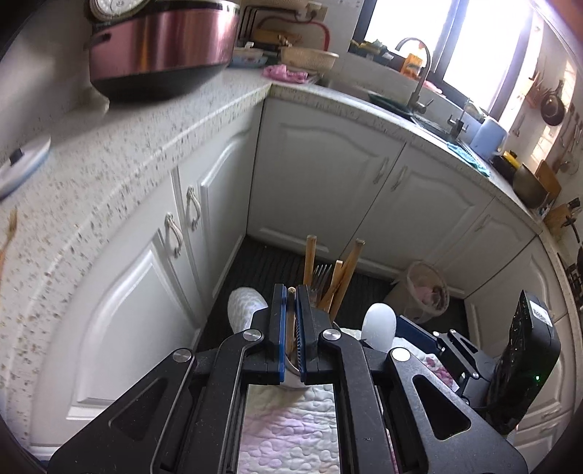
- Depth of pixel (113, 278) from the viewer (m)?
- about 0.212 m
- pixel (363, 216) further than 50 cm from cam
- yes
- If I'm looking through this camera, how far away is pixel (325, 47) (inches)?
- about 30.9 in
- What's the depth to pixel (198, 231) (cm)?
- about 46.8 cm
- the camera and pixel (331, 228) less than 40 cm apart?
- no
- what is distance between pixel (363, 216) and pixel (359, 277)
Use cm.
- about 39.0 cm
